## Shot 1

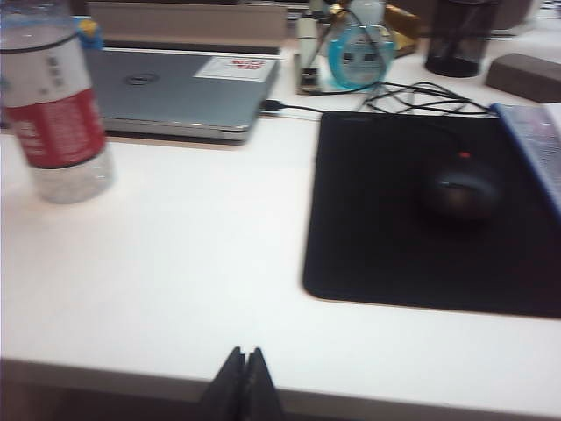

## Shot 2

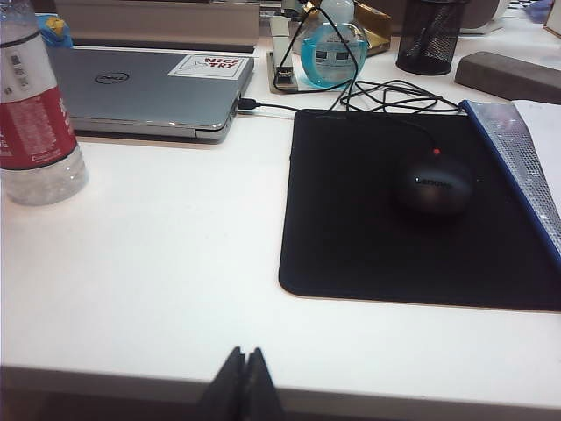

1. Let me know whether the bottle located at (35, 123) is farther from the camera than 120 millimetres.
yes
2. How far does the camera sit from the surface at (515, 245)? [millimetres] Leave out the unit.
294
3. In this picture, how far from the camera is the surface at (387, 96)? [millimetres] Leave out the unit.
525
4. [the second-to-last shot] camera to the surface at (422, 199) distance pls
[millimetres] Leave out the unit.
319
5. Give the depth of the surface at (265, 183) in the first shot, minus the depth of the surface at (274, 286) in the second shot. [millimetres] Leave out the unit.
98
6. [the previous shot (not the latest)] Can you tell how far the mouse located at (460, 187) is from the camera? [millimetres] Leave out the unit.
304
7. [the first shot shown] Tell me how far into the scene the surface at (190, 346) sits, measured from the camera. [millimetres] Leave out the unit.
228
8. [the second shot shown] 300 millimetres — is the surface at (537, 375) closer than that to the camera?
yes
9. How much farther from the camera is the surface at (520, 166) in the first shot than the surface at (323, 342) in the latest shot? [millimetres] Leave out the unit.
146
